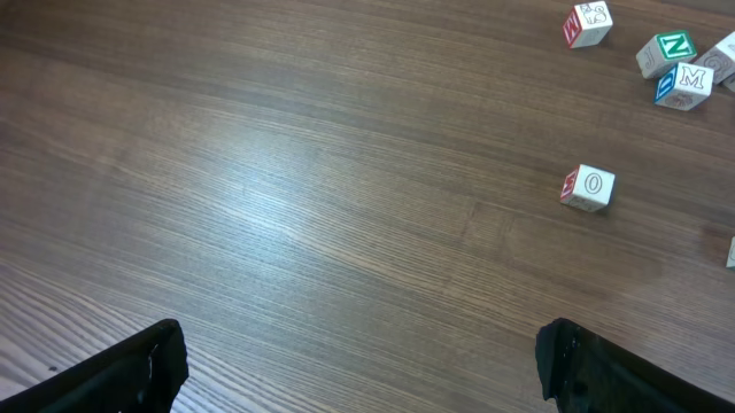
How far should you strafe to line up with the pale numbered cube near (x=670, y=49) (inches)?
11.7 inches to the right

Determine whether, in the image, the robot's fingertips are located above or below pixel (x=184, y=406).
above

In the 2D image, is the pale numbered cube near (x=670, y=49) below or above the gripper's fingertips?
above

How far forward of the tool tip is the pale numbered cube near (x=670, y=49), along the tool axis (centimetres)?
around 32.5 centimetres

